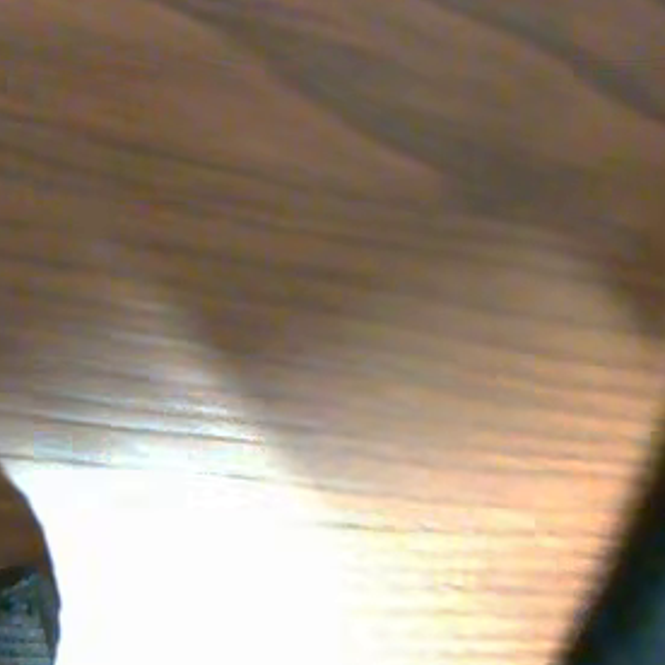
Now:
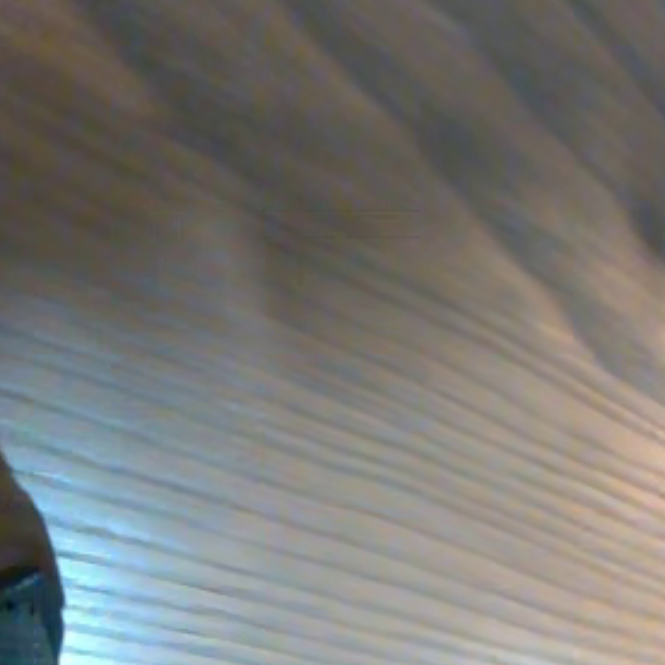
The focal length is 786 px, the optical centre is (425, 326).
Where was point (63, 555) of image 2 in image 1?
moved
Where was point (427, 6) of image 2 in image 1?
out of view
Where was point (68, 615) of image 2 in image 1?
moved
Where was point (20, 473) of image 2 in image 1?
moved
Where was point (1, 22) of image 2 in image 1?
out of view
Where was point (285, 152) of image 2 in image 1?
out of view
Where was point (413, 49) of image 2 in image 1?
out of view
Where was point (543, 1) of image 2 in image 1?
out of view
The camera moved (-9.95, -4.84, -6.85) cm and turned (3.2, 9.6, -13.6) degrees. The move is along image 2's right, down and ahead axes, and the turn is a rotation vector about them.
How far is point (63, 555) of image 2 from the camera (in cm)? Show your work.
In image 1: it moved, so can't triangulate
Depth: about 9.8 cm
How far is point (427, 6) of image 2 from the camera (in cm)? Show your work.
In image 1: out of view, so can't triangulate
Depth: about 9.8 cm
